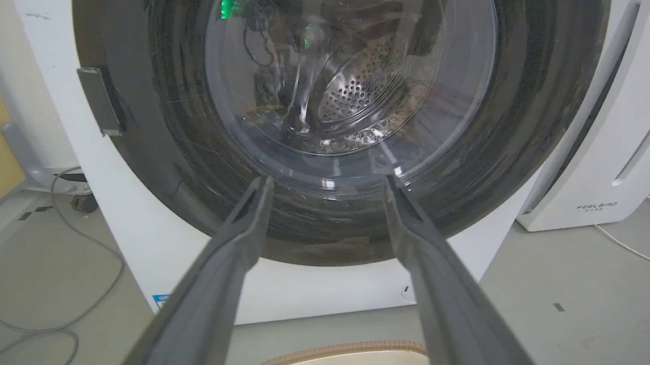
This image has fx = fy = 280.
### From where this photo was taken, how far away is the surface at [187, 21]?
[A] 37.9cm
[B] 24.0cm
B

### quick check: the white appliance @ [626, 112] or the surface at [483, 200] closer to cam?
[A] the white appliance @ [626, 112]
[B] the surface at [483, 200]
B

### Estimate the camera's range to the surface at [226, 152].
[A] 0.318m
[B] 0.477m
A

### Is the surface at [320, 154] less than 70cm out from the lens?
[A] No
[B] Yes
B

